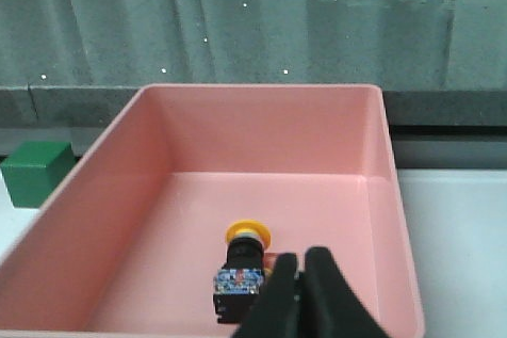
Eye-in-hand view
The horizontal offset in the image from the tool tip to the pink bin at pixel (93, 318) is 15.7 cm to the left.
According to the wrist camera, the pink bin sits relative to the claw's center line at 18.5 cm down.
The Euclidean distance from the gripper fingertips to the yellow cap at pixel (240, 227) is 32.2 cm.
